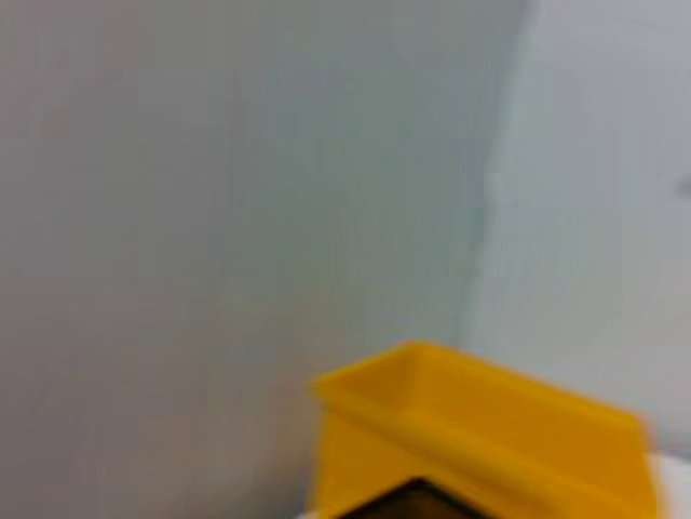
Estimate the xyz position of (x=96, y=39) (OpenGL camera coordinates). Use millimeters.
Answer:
(-121, 112, -333)

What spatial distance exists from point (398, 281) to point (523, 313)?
0.172 metres

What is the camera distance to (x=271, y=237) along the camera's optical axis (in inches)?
18.68

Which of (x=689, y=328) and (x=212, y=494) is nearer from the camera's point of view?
(x=212, y=494)

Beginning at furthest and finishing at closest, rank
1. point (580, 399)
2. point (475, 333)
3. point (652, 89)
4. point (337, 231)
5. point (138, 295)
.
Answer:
point (475, 333) → point (652, 89) → point (337, 231) → point (580, 399) → point (138, 295)

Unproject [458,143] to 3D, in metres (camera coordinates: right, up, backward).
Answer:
(0.125, 0.124, -0.687)

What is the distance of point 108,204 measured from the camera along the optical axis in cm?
36.4

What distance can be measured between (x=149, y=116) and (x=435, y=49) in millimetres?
314

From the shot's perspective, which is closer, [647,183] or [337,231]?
[337,231]

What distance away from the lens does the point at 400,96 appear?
565 mm

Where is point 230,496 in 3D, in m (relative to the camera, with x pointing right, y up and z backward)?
(-0.084, -0.183, -0.515)

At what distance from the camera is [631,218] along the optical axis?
671mm

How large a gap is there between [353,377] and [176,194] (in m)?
0.205

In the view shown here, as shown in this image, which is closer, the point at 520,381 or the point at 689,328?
the point at 520,381

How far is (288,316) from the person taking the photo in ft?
1.695

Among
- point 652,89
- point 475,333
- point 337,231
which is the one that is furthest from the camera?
point 475,333

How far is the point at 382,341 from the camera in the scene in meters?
0.658

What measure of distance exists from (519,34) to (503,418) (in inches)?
15.79

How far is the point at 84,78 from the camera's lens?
1.095ft

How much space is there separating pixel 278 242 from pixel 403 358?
0.515 feet

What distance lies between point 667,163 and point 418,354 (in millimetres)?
321

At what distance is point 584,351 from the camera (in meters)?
0.717

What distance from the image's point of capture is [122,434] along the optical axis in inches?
16.41
